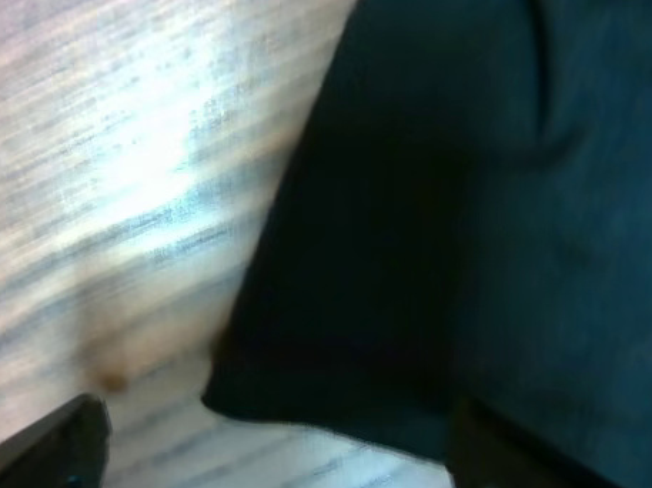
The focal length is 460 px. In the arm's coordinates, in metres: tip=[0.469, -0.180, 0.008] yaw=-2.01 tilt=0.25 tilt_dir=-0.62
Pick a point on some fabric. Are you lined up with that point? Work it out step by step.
Fabric: pixel (494, 264)
Spot straight below the gripper: (272, 393)
Offset right in the image ~ 0.049 m
Offset up in the image ~ 0.031 m
Image right, in the arm's axes = (cos(yaw), sin(yaw)) = (cos(-2.01), sin(-2.01)) = (-0.425, -0.905)
Image up, in the arm's axes = (-sin(yaw), cos(yaw)) = (0.905, -0.425)
Move = offset right * image right + offset up * image up = 0.049 * (-0.425, -0.905) + 0.031 * (0.905, -0.425) = (0.007, -0.058) m
Target = tip + move = (0.469, -0.180) + (0.007, -0.058) = (0.476, -0.238) m
Distance to move = sqrt(0.007**2 + (-0.058)**2) = 0.058 m
Lined up (within 0.02 m)? 0.058 >= 0.02, so no
